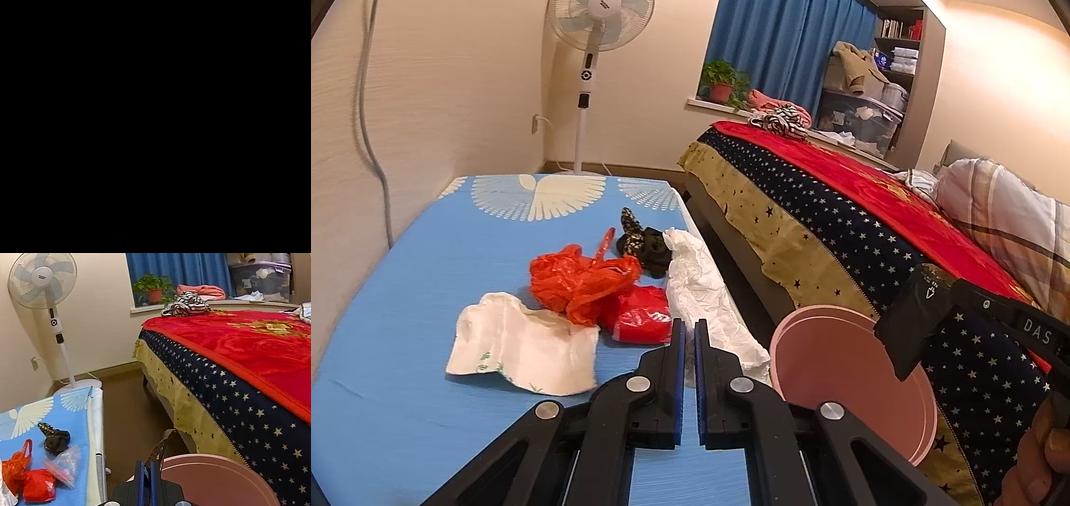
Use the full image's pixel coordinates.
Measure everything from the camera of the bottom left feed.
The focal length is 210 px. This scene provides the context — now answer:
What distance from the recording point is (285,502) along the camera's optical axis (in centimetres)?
19.7

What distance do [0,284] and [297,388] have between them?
135.5 centimetres

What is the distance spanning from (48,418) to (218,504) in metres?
0.469

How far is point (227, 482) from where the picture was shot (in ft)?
0.988

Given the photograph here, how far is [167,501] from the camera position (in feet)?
0.255

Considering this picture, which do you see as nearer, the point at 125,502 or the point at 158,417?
the point at 125,502

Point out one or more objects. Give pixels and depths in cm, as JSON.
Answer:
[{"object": "pink bin", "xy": [240, 482], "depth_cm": 28.3}]

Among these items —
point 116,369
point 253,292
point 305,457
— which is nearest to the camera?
point 305,457

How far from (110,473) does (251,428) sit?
664 mm

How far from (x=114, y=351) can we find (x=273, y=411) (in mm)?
1491

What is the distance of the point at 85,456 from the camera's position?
13.42 inches

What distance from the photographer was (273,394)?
0.243 meters

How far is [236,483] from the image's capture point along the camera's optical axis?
28.9 centimetres

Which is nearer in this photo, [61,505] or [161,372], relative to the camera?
[61,505]

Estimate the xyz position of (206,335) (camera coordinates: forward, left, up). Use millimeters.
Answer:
(550, -142, 126)

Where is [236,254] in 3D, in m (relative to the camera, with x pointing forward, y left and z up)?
(1.889, -0.910, 1.453)

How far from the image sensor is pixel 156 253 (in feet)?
6.511

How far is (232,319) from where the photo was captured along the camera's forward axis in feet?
2.644
